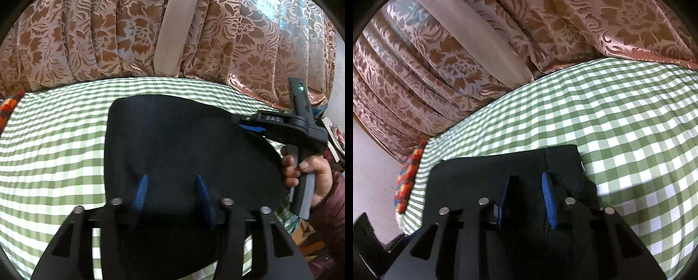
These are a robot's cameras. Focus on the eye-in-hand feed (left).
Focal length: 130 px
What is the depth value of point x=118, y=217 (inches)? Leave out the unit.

2.5

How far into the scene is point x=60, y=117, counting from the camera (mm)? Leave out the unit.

229

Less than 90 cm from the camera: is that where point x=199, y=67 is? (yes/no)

yes

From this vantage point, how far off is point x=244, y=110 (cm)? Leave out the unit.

40.4

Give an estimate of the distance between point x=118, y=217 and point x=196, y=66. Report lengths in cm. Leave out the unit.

55.6

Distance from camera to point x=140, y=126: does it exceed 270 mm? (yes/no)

no

